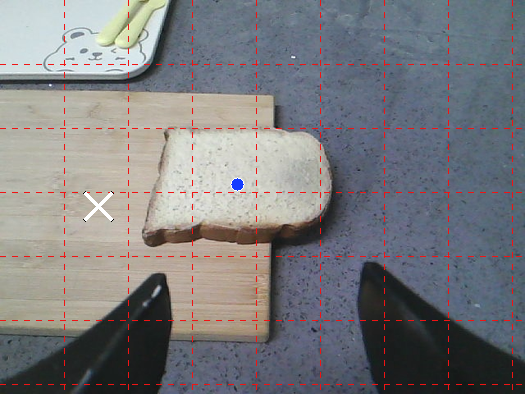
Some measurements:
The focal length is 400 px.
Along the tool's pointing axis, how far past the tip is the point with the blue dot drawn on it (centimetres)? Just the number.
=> 19.4
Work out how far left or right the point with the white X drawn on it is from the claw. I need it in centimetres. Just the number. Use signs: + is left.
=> 13.2
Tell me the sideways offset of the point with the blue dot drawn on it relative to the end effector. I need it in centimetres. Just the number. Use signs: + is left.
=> 2.2
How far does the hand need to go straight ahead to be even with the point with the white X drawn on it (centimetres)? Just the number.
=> 19.6
